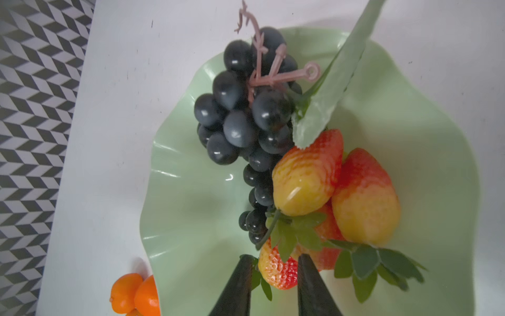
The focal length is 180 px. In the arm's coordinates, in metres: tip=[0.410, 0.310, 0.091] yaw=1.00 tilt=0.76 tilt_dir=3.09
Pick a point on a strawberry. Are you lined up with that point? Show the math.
Strawberry: at (277, 273)
Where the gripper would land if lowered vertically: (274, 254)
Gap right in the image ≈ -0.007 m
Gap up in the image ≈ -0.019 m
Image right, in the arm's axes = (cos(yaw), sin(yaw)) = (cos(1.00), sin(1.00)) = (0.540, 0.841)
Image up, in the arm's axes = (-sin(yaw), cos(yaw)) = (-0.841, 0.540)
Move = gap right × image right + gap up × image up = -0.007 × (0.540, 0.841) + (-0.019) × (-0.841, 0.540) = (0.012, -0.016) m
Target = tip + move = (0.410, 0.310) + (0.012, -0.016) = (0.422, 0.294) m
Distance to move = √(0.012² + (-0.016)²) = 0.02000 m
Lined up (within 0.02 m)? 0.02000 ≥ 0.02, so no
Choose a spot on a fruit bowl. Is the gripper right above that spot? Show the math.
Fruit bowl: at (177, 205)
Where the gripper would land if lowered vertically: (274, 254)
Gap right in the image ≈ -0.110 m
Gap up in the image ≈ 0.023 m
Image right, in the arm's axes = (cos(yaw), sin(yaw)) = (cos(1.00), sin(1.00)) = (0.540, 0.841)
Image up, in the arm's axes = (-sin(yaw), cos(yaw)) = (-0.841, 0.540)
Move = gap right × image right + gap up × image up = -0.110 × (0.540, 0.841) + 0.023 × (-0.841, 0.540) = (-0.079, -0.080) m
Target = tip + move = (0.410, 0.310) + (-0.079, -0.080) = (0.331, 0.230) m
Distance to move = √((-0.079)² + (-0.080)²) = 0.112 m
Lined up (within 0.02 m)? 0.112 ≥ 0.02, so no
